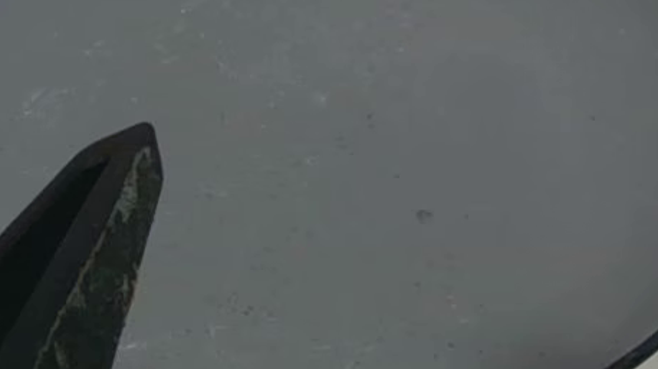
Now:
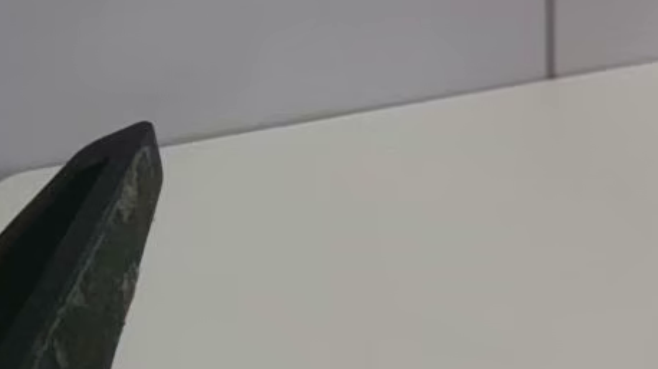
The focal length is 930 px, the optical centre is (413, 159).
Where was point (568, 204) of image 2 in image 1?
out of view
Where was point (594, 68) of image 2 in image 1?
out of view
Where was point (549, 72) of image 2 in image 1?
out of view
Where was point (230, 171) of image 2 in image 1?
out of view
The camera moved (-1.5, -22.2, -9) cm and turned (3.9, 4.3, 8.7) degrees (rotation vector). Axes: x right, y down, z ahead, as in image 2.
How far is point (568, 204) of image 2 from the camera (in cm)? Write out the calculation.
Same point in image 1: out of view, so can't triangulate
Depth ≈ 55.9 cm
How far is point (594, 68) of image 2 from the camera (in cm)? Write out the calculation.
Same point in image 1: out of view, so can't triangulate
Depth ≈ 65.3 cm
